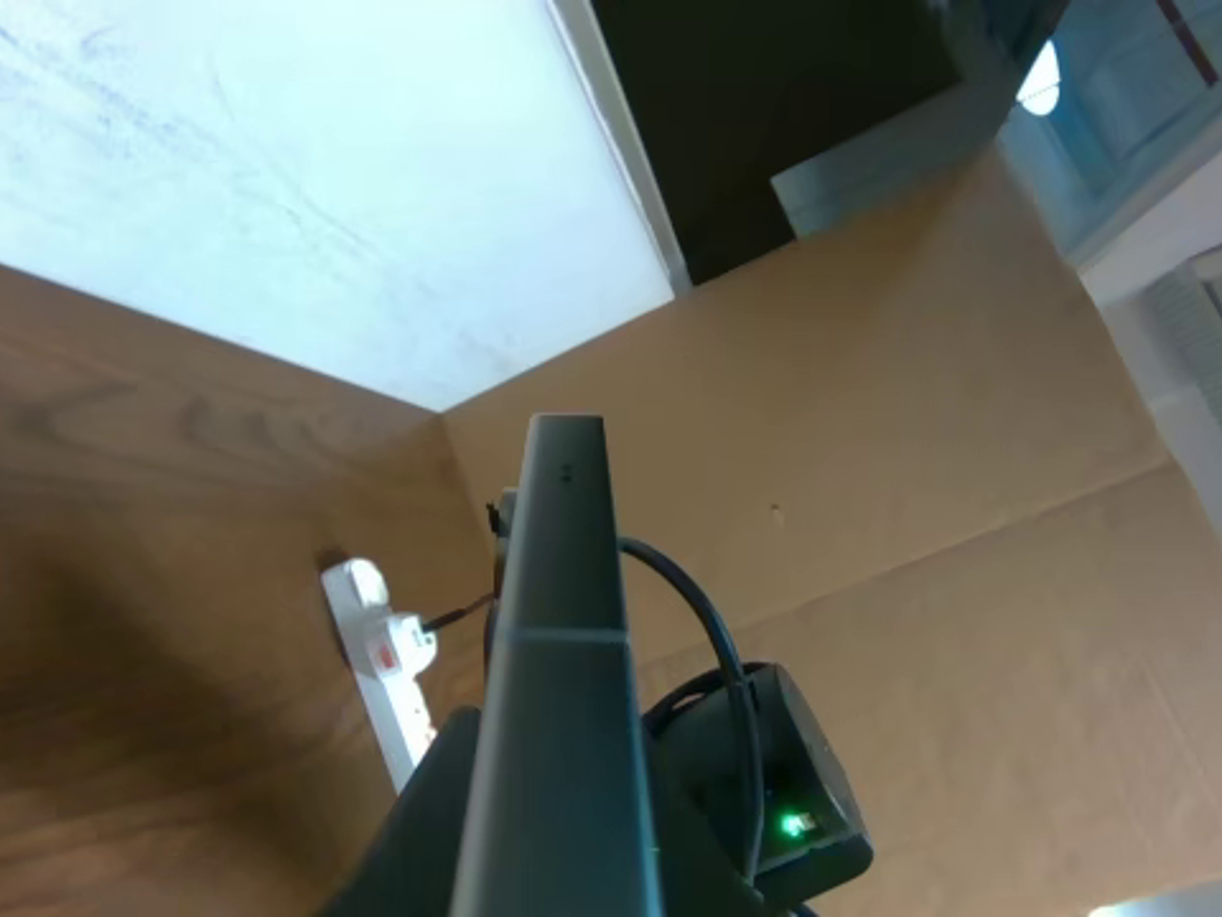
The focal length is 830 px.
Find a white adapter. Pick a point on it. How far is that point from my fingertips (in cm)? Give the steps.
Where the fingertips would meet: at (543, 752), depth ≈ 9.5 cm
White adapter: at (388, 645), depth ≈ 64.8 cm
Ahead = object depth - fingertip depth = 64.8 - 9.5 = 55.3 cm
Right of the fingertips ≈ -12.8 cm
Down from the fingertips ≈ 11.2 cm
Straight-line distance = √(ahead² + right² + down²) = √(55.3² + (-12.8)² + 11.2²) = 57.9 cm
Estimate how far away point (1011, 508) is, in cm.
90.6
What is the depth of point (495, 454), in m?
1.106
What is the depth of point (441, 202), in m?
0.617
